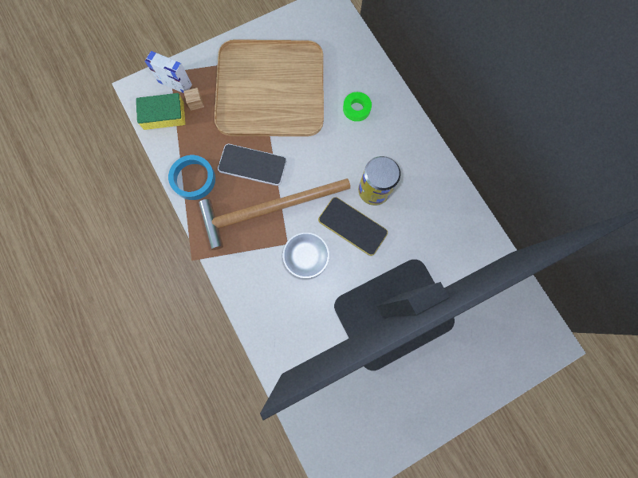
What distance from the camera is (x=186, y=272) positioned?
5.524 feet

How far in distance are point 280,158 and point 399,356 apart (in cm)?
50.6

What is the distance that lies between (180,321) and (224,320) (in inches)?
7.34

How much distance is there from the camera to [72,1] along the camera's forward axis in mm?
1961

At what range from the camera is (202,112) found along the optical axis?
910 mm

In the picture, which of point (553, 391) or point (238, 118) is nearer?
point (238, 118)

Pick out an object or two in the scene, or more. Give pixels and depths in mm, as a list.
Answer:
- hammer (261,209): 837 mm
- block (194,99): 881 mm
- monitor (420,310): 548 mm

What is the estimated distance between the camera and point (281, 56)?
3.095 feet

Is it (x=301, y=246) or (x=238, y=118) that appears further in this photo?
(x=238, y=118)

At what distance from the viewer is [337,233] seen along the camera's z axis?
848 millimetres

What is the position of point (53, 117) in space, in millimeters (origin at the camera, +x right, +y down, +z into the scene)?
(-1266, -579, 1825)

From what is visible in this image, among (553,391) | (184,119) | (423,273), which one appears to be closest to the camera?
(423,273)

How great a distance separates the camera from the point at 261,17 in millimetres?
970

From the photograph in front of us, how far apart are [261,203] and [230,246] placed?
0.387 feet

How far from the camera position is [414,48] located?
1.010 m

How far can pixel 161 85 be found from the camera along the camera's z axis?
924mm

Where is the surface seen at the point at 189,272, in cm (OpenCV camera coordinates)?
(-56.9, 14.9, 168.3)

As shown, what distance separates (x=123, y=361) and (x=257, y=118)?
4.107ft
